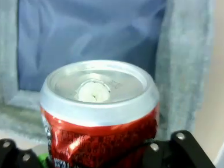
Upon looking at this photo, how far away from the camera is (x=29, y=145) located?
0.360m

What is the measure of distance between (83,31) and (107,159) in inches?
8.46

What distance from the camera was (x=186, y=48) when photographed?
0.216 meters

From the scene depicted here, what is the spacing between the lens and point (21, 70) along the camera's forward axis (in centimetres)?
30.6

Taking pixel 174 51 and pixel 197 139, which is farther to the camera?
pixel 197 139

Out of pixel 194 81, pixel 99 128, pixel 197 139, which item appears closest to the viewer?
pixel 99 128

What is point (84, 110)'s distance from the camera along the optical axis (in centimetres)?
9.7

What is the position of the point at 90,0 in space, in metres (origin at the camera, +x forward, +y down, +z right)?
(0.267, -0.110, -0.027)

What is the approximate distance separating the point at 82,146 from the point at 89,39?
21.0 centimetres

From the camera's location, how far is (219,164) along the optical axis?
1408mm

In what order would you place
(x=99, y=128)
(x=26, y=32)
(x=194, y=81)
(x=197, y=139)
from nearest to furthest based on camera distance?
(x=99, y=128) < (x=194, y=81) < (x=26, y=32) < (x=197, y=139)

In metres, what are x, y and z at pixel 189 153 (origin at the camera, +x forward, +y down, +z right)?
(0.106, 0.037, 0.042)

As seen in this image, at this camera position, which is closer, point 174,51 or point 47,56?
point 174,51

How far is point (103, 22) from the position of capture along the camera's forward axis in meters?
0.278

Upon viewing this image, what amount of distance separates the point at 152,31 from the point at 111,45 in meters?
0.059

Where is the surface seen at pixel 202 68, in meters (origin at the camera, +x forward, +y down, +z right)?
(0.210, -0.014, 0.094)

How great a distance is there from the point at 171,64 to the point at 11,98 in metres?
0.247

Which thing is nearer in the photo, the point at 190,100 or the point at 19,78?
the point at 190,100

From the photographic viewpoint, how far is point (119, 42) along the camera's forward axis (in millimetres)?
285

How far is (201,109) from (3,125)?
290mm

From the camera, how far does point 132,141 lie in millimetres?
106

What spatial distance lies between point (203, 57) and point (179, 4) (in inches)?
2.40

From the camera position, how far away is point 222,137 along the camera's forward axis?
0.328m
